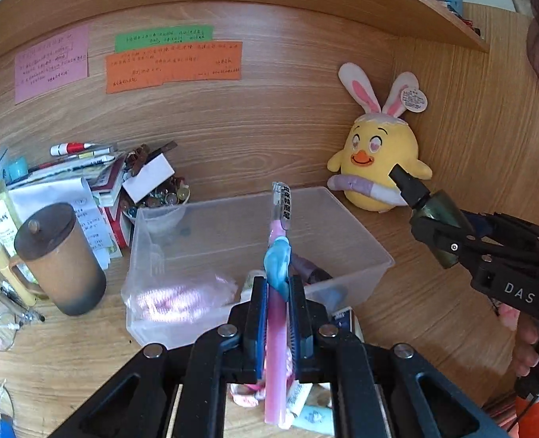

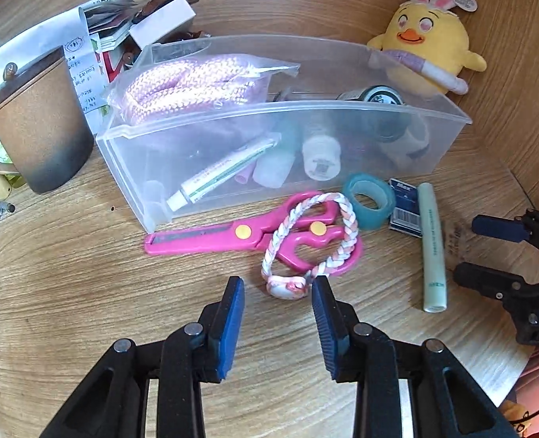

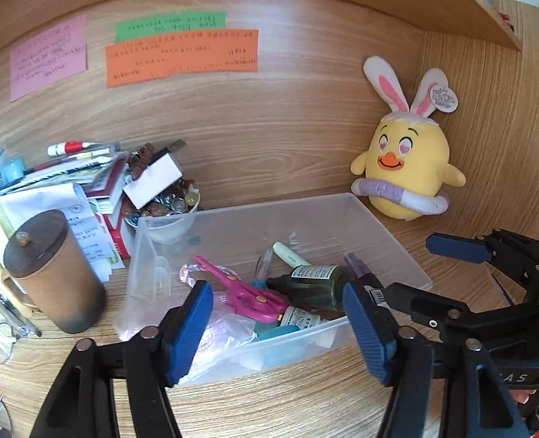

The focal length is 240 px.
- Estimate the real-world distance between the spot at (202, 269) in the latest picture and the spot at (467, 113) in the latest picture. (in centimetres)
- The spot at (202, 269) in the latest picture and the spot at (467, 113) in the latest picture sit about 47.0 centimeters from each other.
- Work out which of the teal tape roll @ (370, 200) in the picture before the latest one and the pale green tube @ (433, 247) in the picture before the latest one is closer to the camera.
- Of the teal tape roll @ (370, 200) in the picture before the latest one and the pale green tube @ (433, 247) in the picture before the latest one, nearest the camera position is the pale green tube.
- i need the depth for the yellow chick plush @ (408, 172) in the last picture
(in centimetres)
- The distance between the camera and the yellow chick plush @ (408, 172) in the last picture comes out to 31.1 centimeters.
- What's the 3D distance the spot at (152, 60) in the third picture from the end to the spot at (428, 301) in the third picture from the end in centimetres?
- Between the spot at (152, 60) in the third picture from the end and the spot at (428, 301) in the third picture from the end, the distance is 51.6 centimeters.
